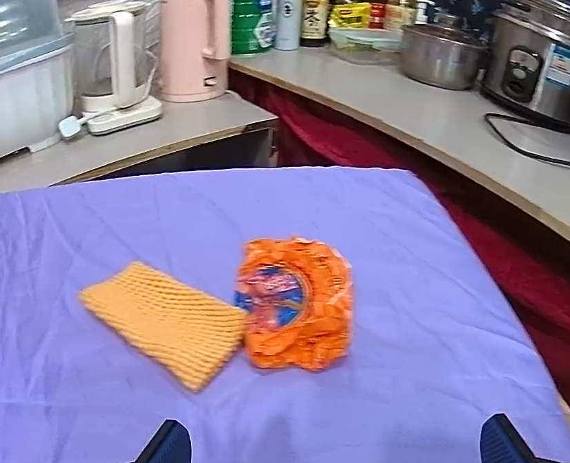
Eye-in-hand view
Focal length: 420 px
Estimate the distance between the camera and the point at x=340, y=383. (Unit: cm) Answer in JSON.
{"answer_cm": 27.6}
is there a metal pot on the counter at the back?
Yes, there is
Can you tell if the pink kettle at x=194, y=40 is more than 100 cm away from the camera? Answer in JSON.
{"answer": false}
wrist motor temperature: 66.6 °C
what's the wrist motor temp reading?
66.6 °C
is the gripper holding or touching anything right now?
No, the gripper is open and isn't holding anything.
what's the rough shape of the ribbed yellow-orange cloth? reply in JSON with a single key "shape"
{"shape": "rectangle"}
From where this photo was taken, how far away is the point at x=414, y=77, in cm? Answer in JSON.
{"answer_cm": 82.2}
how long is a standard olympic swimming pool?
An Olympic swimming pool is 50 metres long.
